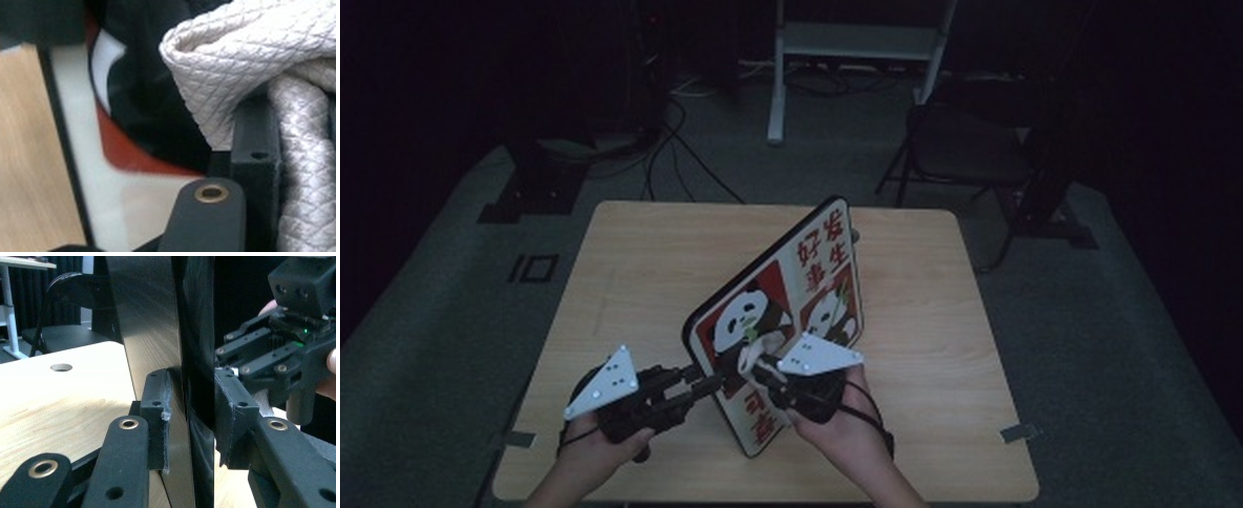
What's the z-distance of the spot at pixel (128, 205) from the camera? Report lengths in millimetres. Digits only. 148
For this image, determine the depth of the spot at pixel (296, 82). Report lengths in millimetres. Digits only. 90
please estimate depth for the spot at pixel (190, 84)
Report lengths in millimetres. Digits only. 90
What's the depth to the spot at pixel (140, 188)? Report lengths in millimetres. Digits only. 142
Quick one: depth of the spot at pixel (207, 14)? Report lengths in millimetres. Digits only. 87
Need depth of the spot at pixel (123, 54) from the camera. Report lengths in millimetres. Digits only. 121
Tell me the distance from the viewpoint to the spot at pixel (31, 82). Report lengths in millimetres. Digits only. 402
